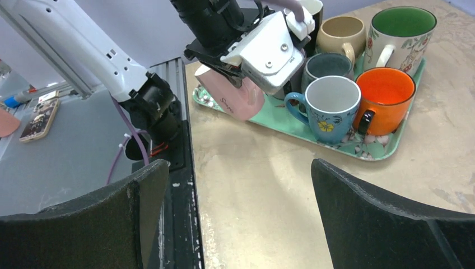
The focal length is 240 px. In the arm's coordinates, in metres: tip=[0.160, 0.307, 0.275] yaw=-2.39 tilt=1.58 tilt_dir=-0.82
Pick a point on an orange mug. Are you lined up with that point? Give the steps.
Orange mug: at (386, 85)
Where the gripper would land if it went straight down: (282, 262)
Error right in the picture ≈ 0.211 m
Error up in the picture ≈ 0.249 m
Picture right, in the arm's axes = (cos(yaw), sin(yaw)) = (cos(-2.39), sin(-2.39)) = (-0.731, -0.683)
Picture up, in the arm's axes = (-sin(yaw), cos(yaw)) = (0.683, -0.731)
Move = error right × picture right + error up × picture up = 0.211 × (-0.731, -0.683) + 0.249 × (0.683, -0.731) = (0.016, -0.326) m
Goal = tip + move = (0.160, 0.307) + (0.016, -0.326) = (0.176, -0.019) m
Distance to move = √(0.016² + (-0.326)²) = 0.326 m
Lined up (within 0.02 m)? 0.326 ≥ 0.02, so no
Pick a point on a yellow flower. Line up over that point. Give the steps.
Yellow flower: at (325, 127)
Where the gripper would land if it went straight down: (282, 262)
Error right in the picture ≈ 0.093 m
Error up in the picture ≈ 0.173 m
Picture right, in the arm's axes = (cos(yaw), sin(yaw)) = (cos(-2.39), sin(-2.39)) = (-0.731, -0.683)
Picture up, in the arm's axes = (-sin(yaw), cos(yaw)) = (0.683, -0.731)
Move = error right × picture right + error up × picture up = 0.093 × (-0.731, -0.683) + 0.173 × (0.683, -0.731) = (0.050, -0.190) m
Goal = tip + move = (0.160, 0.307) + (0.050, -0.190) = (0.210, 0.117) m
Distance to move = √(0.050² + (-0.190)²) = 0.196 m
Lined up before the move (within 0.02 m)? 0.196 ≥ 0.02, so no
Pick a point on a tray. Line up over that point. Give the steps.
Tray: at (371, 148)
Where the gripper would land if it went straight down: (282, 262)
Error right in the picture ≈ 0.172 m
Error up in the picture ≈ 0.168 m
Picture right, in the arm's axes = (cos(yaw), sin(yaw)) = (cos(-2.39), sin(-2.39)) = (-0.731, -0.683)
Picture up, in the arm's axes = (-sin(yaw), cos(yaw)) = (0.683, -0.731)
Move = error right × picture right + error up × picture up = 0.172 × (-0.731, -0.683) + 0.168 × (0.683, -0.731) = (-0.011, -0.240) m
Goal = tip + move = (0.160, 0.307) + (-0.011, -0.240) = (0.149, 0.067) m
Distance to move = √((-0.011)² + (-0.240)²) = 0.240 m
Lined up before the move (within 0.02 m)? 0.240 ≥ 0.02, so no
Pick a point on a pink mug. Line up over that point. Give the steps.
Pink mug: at (240, 101)
Where the gripper would land if it went straight down: (282, 262)
Error right in the picture ≈ -0.035 m
Error up in the picture ≈ 0.213 m
Picture right, in the arm's axes = (cos(yaw), sin(yaw)) = (cos(-2.39), sin(-2.39)) = (-0.731, -0.683)
Picture up, in the arm's axes = (-sin(yaw), cos(yaw)) = (0.683, -0.731)
Move = error right × picture right + error up × picture up = -0.035 × (-0.731, -0.683) + 0.213 × (0.683, -0.731) = (0.171, -0.132) m
Goal = tip + move = (0.160, 0.307) + (0.171, -0.132) = (0.331, 0.175) m
Distance to move = √(0.171² + (-0.132)²) = 0.216 m
Lined up before the move (within 0.02 m)? 0.216 ≥ 0.02, so no
